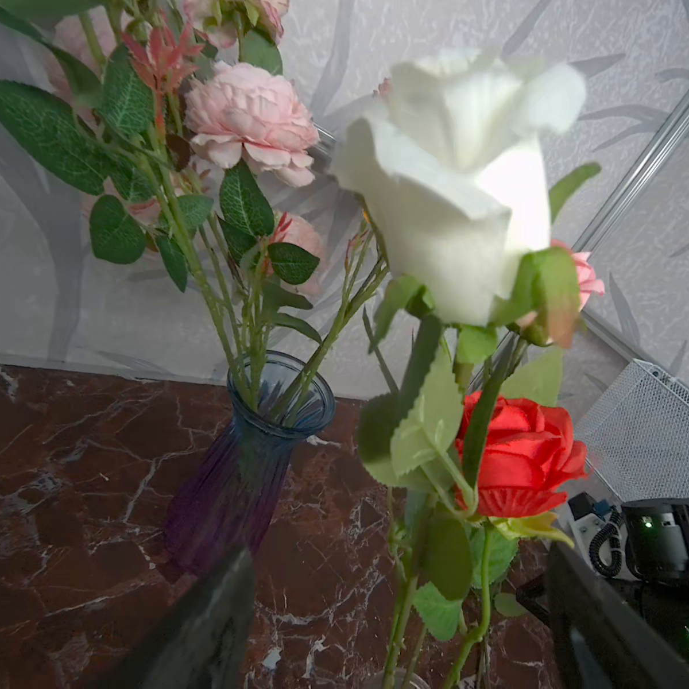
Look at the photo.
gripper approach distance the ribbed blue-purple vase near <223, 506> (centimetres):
20
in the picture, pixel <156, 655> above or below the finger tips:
below
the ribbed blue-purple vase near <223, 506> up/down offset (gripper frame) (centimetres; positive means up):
-21
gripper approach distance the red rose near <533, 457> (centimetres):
7
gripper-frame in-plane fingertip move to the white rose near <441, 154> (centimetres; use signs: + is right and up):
1, 8
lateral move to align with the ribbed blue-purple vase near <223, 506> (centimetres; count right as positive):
-16
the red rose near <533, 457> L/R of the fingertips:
right
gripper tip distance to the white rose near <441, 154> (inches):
3
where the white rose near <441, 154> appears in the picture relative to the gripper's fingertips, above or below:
above
